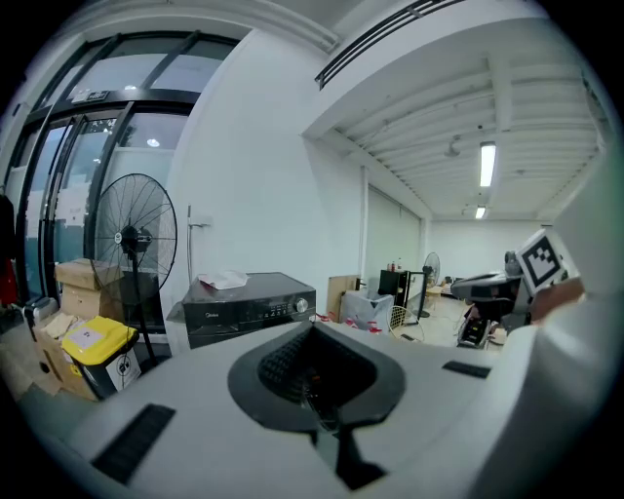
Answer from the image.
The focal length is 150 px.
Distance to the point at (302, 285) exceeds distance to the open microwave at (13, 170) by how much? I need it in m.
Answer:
not in the image
How far away does the point at (289, 116) sit from the point where this was shot? I need it in m.
Answer:
1.40
